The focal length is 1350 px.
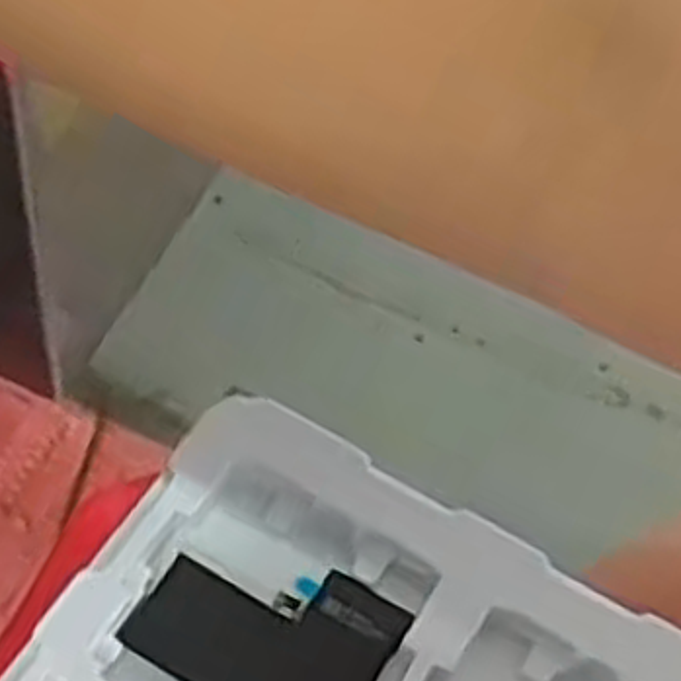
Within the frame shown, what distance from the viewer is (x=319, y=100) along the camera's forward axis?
201 mm

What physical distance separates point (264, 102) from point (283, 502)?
0.895 ft

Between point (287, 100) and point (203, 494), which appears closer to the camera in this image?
point (287, 100)

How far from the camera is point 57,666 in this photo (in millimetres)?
411

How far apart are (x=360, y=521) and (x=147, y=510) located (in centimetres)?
7.3

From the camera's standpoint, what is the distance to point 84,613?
42.4 centimetres

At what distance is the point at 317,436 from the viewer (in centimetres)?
46.9

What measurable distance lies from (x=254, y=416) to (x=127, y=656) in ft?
0.310

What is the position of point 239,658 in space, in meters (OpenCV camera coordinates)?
(-0.033, 0.103, 0.430)

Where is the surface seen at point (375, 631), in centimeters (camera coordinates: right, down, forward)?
(1.2, 9.6, 44.0)

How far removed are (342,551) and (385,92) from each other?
282 millimetres

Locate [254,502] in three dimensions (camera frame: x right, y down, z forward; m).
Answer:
(-0.030, 0.056, 0.462)

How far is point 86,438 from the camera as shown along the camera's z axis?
1.052 meters

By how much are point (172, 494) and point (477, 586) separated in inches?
4.22

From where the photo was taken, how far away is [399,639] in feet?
1.433

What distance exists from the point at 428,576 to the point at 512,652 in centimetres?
3.7

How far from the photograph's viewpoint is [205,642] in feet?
1.415

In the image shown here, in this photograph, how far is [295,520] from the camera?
46.0 cm

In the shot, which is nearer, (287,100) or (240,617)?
(287,100)

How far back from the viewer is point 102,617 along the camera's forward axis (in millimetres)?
426
